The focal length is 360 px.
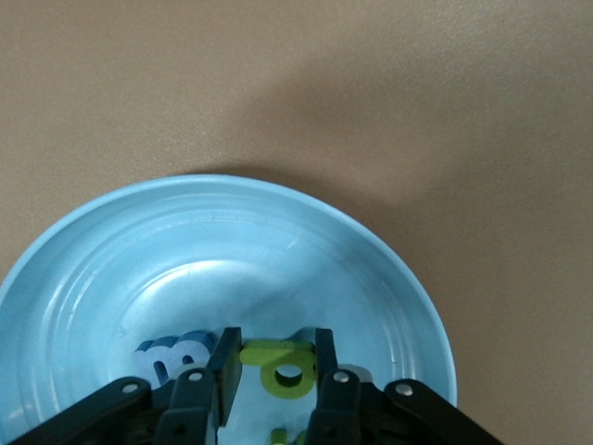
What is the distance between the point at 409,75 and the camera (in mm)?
147

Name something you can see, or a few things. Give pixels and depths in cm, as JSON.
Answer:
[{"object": "green letter", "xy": [283, 363], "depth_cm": 14.5}, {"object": "sky-blue round plate", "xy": [94, 269], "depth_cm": 15.9}]

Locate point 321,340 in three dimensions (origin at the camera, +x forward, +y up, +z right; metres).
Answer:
(0.145, -0.046, 0.009)

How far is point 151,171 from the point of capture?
15.7 centimetres

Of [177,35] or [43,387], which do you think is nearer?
[177,35]

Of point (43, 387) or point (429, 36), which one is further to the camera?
point (43, 387)

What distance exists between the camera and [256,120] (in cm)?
15.2

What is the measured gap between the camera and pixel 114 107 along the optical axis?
0.152 metres

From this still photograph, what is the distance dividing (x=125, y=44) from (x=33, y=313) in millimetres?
122

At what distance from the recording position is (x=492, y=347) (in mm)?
170

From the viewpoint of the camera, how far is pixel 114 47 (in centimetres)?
14.7

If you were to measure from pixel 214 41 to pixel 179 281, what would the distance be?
4.09 inches

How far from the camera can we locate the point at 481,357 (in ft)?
0.563

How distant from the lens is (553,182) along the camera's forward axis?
0.154 metres

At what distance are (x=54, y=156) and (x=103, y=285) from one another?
6.1 centimetres

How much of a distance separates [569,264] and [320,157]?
0.123 metres

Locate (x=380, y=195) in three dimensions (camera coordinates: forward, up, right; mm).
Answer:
(157, 14, 35)
